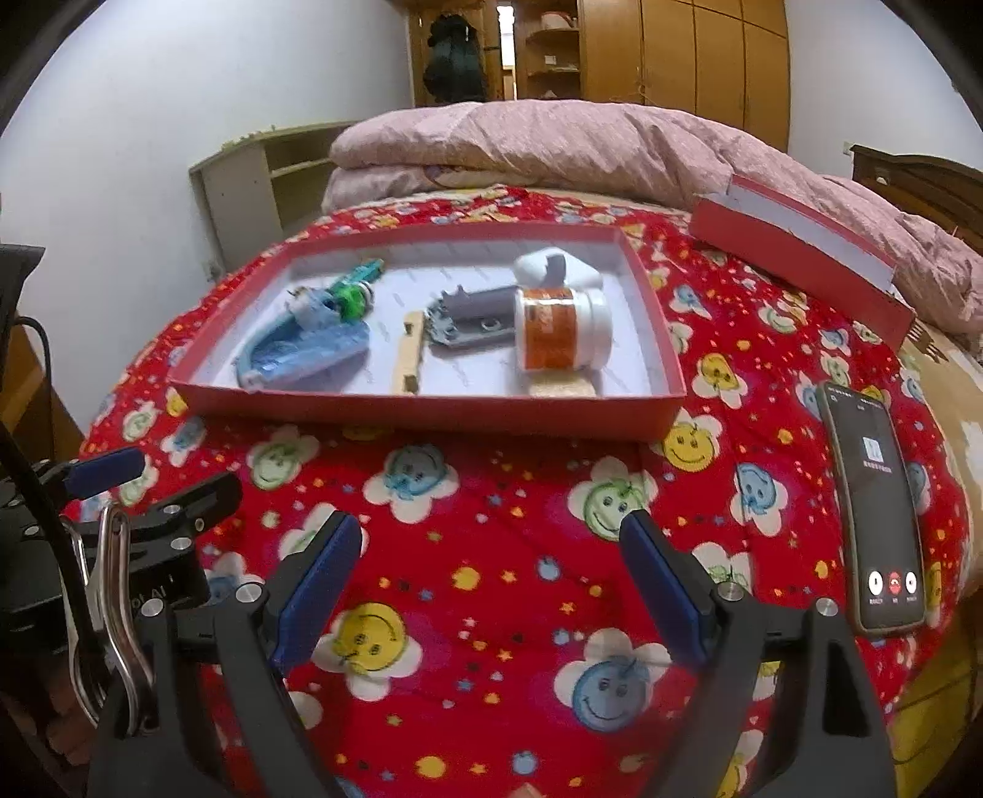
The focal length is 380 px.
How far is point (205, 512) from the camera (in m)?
0.11
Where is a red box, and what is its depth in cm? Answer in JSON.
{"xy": [643, 364], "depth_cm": 19.4}
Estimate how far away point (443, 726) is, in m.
0.09
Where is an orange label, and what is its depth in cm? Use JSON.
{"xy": [551, 314], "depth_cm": 16.2}
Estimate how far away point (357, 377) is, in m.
0.20
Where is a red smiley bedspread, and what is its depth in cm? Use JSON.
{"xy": [489, 652], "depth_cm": 11.1}
